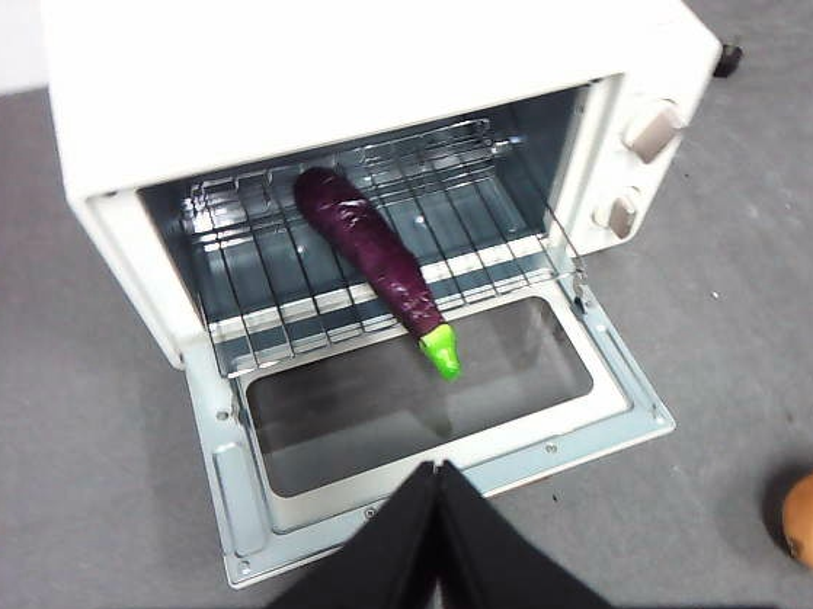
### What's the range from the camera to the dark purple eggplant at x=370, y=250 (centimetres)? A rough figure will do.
40 cm.

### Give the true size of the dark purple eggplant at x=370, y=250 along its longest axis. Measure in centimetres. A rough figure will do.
15 cm.

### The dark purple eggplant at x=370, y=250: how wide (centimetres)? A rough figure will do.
3 cm.

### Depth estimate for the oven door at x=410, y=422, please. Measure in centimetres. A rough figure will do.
48 cm.

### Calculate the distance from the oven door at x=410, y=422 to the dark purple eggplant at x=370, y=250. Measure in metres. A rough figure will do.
0.14 m.

